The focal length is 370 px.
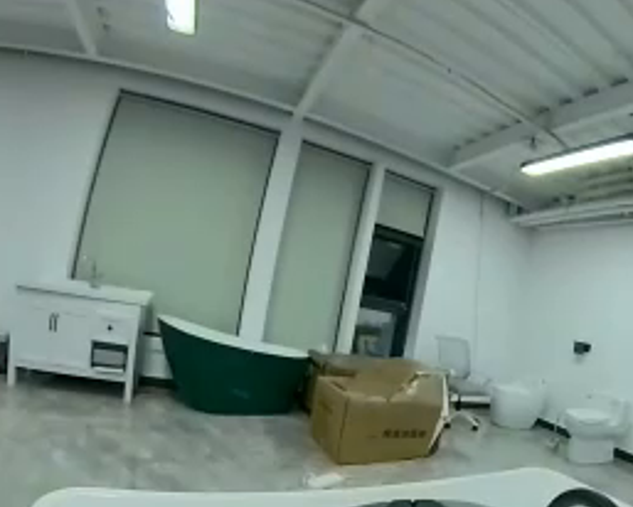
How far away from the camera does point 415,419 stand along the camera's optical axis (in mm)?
2243

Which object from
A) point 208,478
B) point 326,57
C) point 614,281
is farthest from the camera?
point 614,281

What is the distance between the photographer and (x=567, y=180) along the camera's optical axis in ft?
11.506

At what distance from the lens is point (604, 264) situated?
3.224 meters

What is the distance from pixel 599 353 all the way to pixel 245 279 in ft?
12.033

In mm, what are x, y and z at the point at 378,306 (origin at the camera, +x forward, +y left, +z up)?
(4022, -664, -576)

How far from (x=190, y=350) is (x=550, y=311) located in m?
3.823

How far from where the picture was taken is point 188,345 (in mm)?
2705

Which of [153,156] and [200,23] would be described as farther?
[153,156]

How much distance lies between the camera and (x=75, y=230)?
10.358 ft

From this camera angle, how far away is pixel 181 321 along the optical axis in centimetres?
324.8

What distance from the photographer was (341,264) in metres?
3.850

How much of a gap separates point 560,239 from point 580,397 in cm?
193.8

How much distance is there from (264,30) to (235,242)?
180.0 cm

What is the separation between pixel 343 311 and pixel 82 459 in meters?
2.629

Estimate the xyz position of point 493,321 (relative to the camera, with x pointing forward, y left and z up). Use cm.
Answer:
(415.8, -216.6, -79.8)

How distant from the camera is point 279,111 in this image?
3698 millimetres

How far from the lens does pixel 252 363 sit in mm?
2788

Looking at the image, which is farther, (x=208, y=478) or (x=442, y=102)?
(x=442, y=102)

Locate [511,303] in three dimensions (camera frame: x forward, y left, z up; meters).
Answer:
(4.251, -2.453, -0.590)

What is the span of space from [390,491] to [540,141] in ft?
9.698

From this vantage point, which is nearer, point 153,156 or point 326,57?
point 326,57

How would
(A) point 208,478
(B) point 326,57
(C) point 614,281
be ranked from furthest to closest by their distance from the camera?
(C) point 614,281
(B) point 326,57
(A) point 208,478
